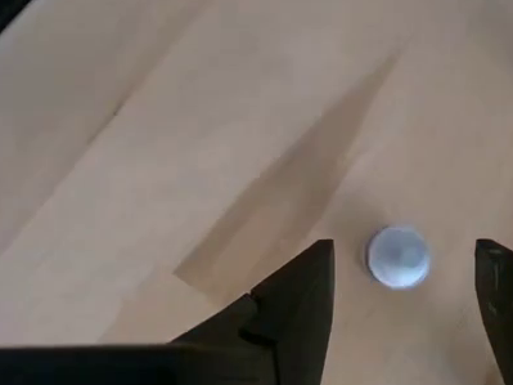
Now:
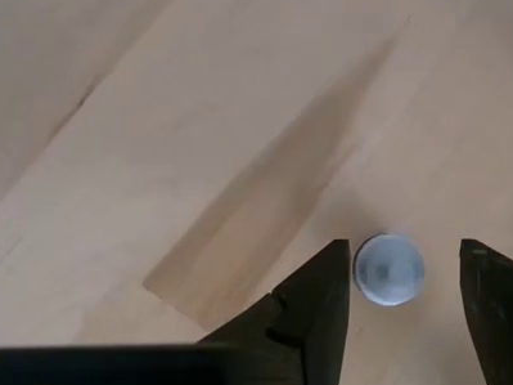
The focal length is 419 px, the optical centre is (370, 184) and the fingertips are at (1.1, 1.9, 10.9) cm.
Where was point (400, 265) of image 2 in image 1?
[409, 253]
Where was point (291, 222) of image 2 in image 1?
[307, 216]
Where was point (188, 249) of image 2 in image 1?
[214, 241]
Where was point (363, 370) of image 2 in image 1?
[367, 351]
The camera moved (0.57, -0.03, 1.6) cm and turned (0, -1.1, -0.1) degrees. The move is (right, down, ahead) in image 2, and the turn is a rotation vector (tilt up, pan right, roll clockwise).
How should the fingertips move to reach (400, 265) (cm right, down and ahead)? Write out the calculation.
In image 1: (409, 253)
Lens distortion: small
Corrected for the turn = (409, 253) rotated by (0, 1.1, 0.1) degrees = (417, 253)
Disparity in x = 417 - 400 = 17 px
Pixels from centre = 417 - 370 = 47 px
Depth = (focal length * move right - pixels from centre * move ahead) / disparity = (419 * 0.57 - 47 * 1.6) / 17 = (238.83 - 75.2) / 17 = 163.63 / 17 = 9.6 cm
Right of the camera = (x - centre x) * depth / focal length = (400 - 370) * 9.6 / 419 = 0.7 cm
Down from the camera = (y - centre y) * depth / focal length = (265 - 184) * 9.6 / 419 = 1.9 cm
From the fingertips = (right, down, depth) - fingertips = (0.7, 1.9, 9.6) - (1.1, 1.9, 10.9) = (-0.4, 0.0, -1.3) cm
Would the fingertips close on that exact spot? yes
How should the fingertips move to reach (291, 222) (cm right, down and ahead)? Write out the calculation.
In image 1: (307, 216)
Lens distortion: small
Corrected for the turn = (307, 216) rotated by (0, 1.1, 0.1) degrees = (315, 216)
Disparity in x = 315 - 291 = 24 px
Pixels from centre = 315 - 370 = -55 px
Depth = (focal length * move right - pixels from centre * move ahead) / disparity = (419 * 0.57 - (-55) * 1.6) / 24 = (238.83 - (-88)) / 24 = 326.83 / 24 = 13.6 cm
Right of the camera = (x - centre x) * depth / focal length = (291 - 370) * 13.6 / 419 = -2.6 cm
Down from the camera = (y - centre y) * depth / focal length = (222 - 184) * 13.6 / 419 = 1.2 cm
From the fingertips = (right, down, depth) - fingertips = (-2.6, 1.2, 13.6) - (1.1, 1.9, 10.9) = (-3.7, -0.7, 2.7) cm
Would the fingertips close on that exact spot? no
